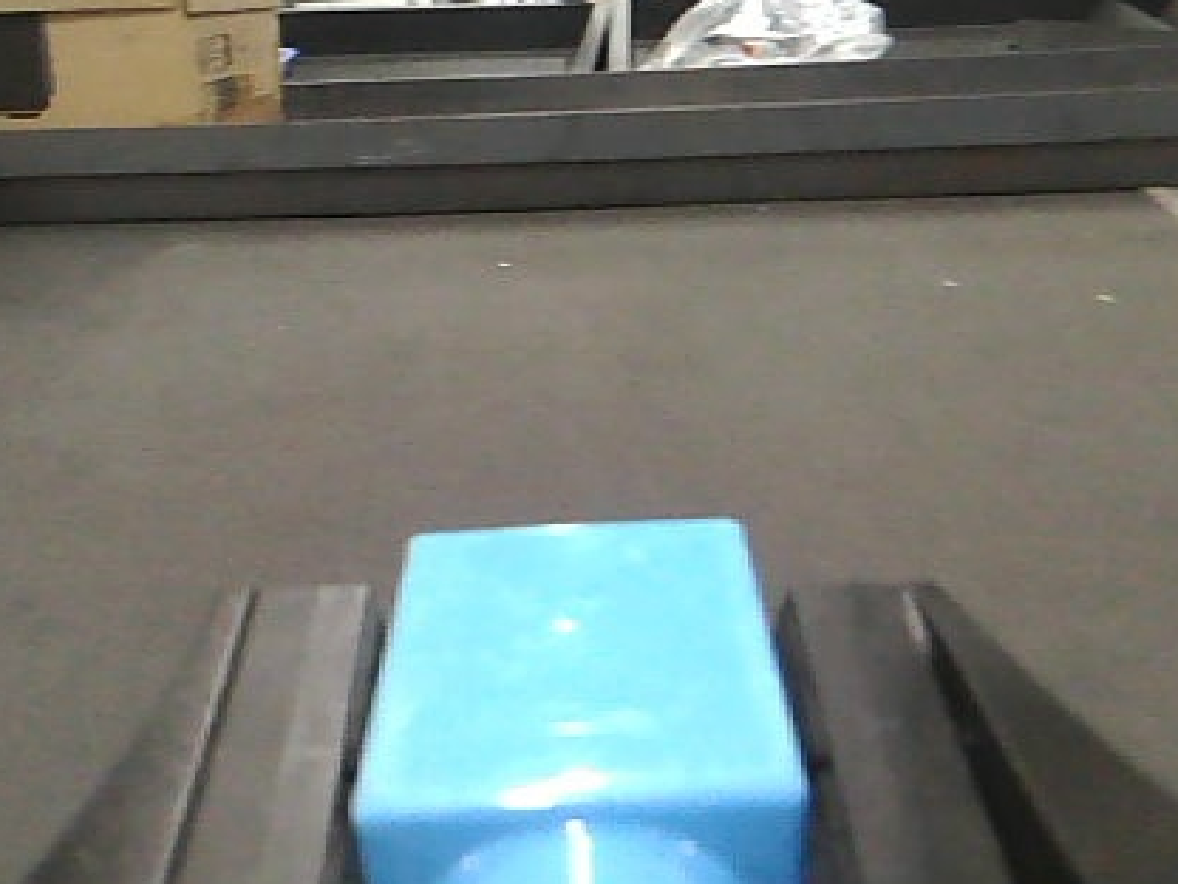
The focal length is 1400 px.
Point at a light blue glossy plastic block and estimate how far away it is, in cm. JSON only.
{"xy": [581, 794], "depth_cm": 8.6}
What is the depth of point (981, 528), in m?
0.680
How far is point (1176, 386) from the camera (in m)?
0.809
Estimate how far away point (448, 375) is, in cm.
87.0
